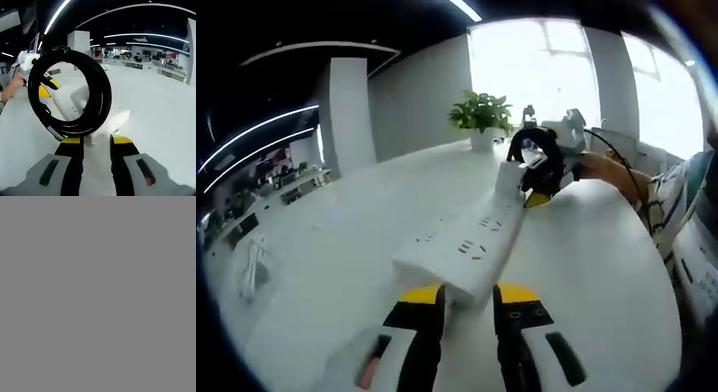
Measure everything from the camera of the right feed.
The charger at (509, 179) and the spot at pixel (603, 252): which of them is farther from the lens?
The charger at (509, 179) is deeper.
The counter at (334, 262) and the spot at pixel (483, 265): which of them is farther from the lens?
The counter at (334, 262) is deeper.
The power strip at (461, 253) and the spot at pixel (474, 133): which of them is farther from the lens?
The spot at pixel (474, 133) is deeper.
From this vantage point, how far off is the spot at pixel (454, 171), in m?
Roughly 0.518 metres.
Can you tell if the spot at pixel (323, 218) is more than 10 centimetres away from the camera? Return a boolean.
true
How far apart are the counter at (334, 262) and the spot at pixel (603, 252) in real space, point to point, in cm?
roughly 33.4 centimetres
